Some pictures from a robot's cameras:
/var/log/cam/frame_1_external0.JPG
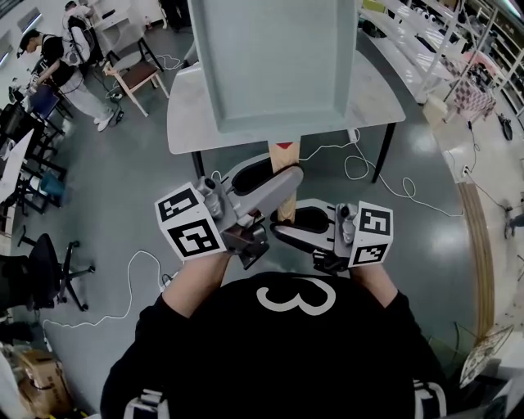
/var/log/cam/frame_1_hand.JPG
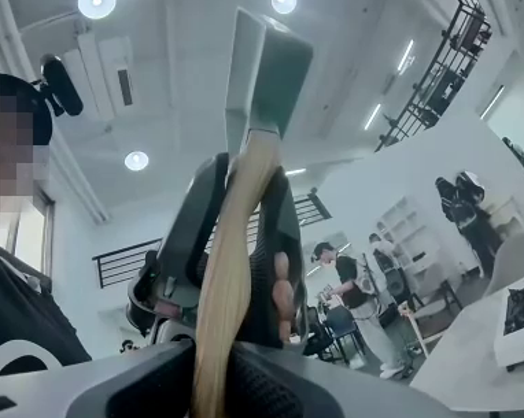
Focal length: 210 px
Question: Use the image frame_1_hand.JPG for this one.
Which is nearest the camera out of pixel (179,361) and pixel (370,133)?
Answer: pixel (179,361)

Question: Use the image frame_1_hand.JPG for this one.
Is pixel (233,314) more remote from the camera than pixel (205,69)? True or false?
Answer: False

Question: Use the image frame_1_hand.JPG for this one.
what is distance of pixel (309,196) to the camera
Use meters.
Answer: 6.17

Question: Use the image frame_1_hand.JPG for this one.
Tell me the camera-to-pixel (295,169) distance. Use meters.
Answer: 6.63

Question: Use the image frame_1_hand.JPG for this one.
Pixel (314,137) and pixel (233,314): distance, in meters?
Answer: 6.79

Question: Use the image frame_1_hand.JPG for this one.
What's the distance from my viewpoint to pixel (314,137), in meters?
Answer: 6.31

